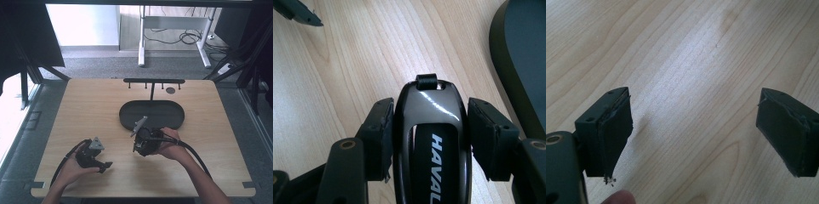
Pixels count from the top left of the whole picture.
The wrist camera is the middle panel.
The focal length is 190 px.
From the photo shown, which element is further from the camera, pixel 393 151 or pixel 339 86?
pixel 339 86

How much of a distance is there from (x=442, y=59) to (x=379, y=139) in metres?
0.153

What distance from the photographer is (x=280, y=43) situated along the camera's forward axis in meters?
0.185

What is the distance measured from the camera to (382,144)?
2.68 inches

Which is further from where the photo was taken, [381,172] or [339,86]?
[339,86]

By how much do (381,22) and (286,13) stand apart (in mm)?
86

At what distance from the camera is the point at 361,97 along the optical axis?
0.188 meters

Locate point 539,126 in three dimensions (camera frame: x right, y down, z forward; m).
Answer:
(0.128, 0.024, 0.177)

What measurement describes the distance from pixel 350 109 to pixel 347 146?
4.94 inches

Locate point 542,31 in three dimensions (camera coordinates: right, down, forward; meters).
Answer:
(0.162, -0.085, 0.218)

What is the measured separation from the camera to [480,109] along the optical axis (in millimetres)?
80

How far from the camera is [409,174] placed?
0.271ft

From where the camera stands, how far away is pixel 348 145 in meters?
0.066

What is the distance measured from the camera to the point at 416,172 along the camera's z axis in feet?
0.283

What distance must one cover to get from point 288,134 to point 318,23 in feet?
0.346

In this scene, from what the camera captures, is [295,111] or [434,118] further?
[295,111]

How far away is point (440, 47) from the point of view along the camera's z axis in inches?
7.96
